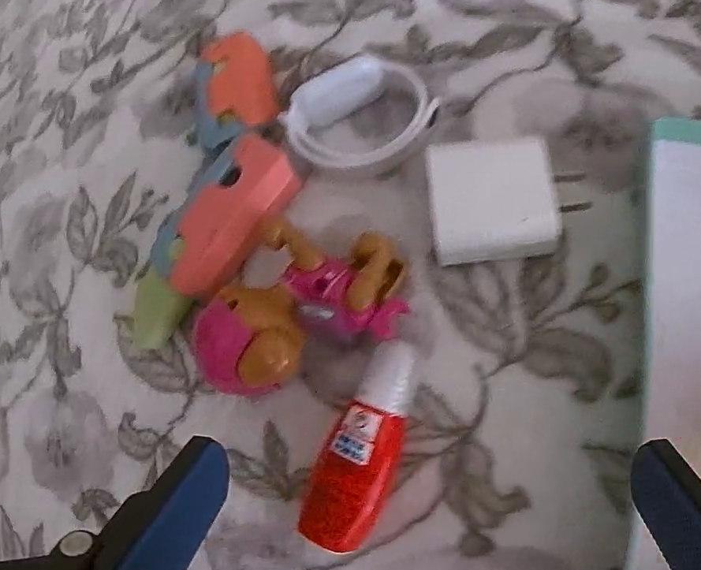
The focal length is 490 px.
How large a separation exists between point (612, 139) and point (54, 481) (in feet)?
1.023

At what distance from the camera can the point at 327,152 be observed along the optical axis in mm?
185

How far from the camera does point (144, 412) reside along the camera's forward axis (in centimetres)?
19.8

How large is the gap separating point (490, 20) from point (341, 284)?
15.2cm

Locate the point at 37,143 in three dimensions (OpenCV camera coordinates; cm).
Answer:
(-22.9, -10.1, 28.6)

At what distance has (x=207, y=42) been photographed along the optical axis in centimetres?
25.4

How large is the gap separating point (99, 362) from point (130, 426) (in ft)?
0.122

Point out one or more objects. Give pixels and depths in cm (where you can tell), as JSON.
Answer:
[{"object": "white coiled cable", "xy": [360, 121]}, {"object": "red bottle", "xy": [353, 456], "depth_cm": 15.0}, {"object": "white charger", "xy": [491, 204], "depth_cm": 15.3}]

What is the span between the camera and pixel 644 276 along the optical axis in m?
0.133

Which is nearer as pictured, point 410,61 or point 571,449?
point 571,449

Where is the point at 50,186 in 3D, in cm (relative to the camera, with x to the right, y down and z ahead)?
(-19.4, -6.3, 26.3)

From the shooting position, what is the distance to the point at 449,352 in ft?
0.552

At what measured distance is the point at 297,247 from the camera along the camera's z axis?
0.550 feet

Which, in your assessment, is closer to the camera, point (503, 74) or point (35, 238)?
point (503, 74)

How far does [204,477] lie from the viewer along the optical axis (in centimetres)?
9.9

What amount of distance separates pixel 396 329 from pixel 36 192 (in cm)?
25.4

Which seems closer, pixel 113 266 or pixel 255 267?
pixel 255 267

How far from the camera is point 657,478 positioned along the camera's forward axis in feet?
0.268
